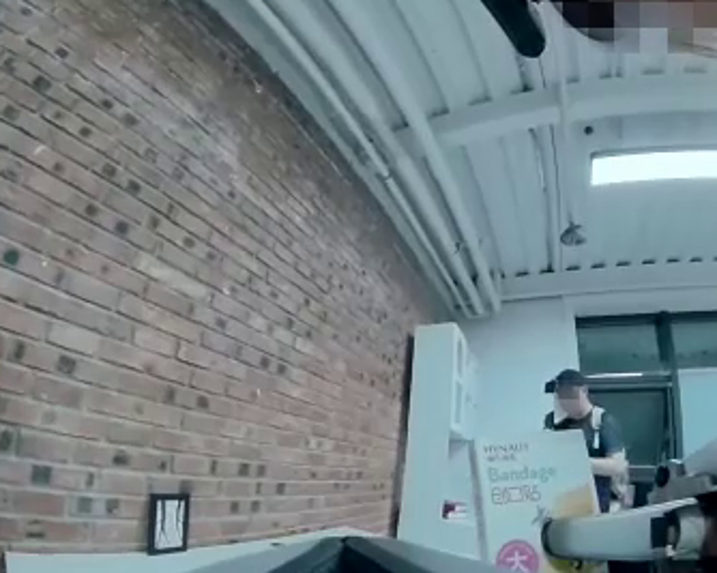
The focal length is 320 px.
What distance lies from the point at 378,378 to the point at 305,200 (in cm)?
95.5

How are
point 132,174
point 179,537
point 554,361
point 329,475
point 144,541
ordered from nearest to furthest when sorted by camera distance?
point 144,541
point 179,537
point 132,174
point 329,475
point 554,361

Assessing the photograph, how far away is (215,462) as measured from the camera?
761 millimetres

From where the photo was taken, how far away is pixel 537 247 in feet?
9.186

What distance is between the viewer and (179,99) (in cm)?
93.1

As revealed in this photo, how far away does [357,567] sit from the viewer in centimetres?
7.9

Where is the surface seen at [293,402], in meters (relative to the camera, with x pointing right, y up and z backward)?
(-0.237, -0.410, -1.091)

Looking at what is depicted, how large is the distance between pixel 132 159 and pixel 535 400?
119.58 inches

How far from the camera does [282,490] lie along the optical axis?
36.69 inches

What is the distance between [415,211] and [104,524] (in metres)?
2.179

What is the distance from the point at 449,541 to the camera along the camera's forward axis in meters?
1.280

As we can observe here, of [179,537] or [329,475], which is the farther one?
[329,475]

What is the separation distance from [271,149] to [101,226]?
2.510ft

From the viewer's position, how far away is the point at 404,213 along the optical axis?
2138 mm

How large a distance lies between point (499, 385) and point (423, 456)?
1436 mm

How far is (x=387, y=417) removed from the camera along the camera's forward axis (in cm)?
168.7

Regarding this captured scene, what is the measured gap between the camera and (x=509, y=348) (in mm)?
2872

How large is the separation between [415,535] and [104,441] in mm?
1590

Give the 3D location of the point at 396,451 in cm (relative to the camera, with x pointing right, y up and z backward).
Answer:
(23.4, -95.4, -171.3)

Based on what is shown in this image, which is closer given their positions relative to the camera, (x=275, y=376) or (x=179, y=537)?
(x=179, y=537)

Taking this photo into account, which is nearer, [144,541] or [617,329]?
[144,541]

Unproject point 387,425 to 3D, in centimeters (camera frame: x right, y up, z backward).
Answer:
(17.0, -76.4, -167.0)

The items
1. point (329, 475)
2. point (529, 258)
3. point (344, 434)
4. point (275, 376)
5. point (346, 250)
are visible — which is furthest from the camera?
point (529, 258)
